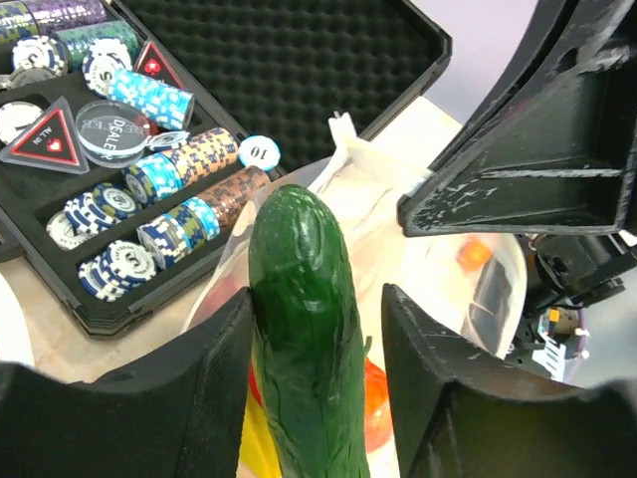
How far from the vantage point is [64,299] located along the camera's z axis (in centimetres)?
30.1

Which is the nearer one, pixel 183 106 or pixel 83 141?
pixel 83 141

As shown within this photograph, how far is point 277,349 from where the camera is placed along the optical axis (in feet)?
0.449

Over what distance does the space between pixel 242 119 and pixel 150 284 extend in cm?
20.5

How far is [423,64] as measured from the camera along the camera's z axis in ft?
1.362

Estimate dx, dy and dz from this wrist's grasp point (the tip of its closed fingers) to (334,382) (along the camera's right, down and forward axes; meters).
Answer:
(0.005, 0.027, -0.011)

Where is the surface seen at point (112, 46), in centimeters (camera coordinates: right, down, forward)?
(-19.3, -18.1, 40.1)

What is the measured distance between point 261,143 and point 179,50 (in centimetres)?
14.7

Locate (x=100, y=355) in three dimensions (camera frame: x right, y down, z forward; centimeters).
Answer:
(-17.0, 9.0, 33.3)

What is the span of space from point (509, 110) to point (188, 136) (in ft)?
0.984

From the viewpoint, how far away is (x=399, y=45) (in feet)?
1.376

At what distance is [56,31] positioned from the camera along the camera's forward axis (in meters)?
0.388

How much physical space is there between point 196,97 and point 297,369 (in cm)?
36.7

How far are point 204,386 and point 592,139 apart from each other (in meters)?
0.160

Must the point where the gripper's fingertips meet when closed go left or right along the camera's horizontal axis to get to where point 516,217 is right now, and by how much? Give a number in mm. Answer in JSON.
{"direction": "right", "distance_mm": 78}

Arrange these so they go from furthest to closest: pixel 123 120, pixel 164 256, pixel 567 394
pixel 123 120 > pixel 164 256 > pixel 567 394

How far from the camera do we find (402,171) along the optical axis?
174 millimetres

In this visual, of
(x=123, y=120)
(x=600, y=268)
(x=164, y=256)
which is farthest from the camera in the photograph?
(x=600, y=268)

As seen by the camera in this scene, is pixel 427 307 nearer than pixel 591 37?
No

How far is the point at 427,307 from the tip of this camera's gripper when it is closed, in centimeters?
35.2

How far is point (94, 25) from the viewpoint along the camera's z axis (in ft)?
1.337

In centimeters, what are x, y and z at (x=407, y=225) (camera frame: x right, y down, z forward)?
(3.6, -0.5, 17.2)

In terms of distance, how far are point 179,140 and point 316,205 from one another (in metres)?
0.282

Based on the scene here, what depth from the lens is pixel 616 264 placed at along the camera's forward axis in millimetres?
397

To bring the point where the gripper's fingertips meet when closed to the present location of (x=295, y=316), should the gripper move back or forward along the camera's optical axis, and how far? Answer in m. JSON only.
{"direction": "back", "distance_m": 0.020}

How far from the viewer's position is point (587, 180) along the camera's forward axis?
0.536 feet

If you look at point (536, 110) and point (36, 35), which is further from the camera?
point (36, 35)
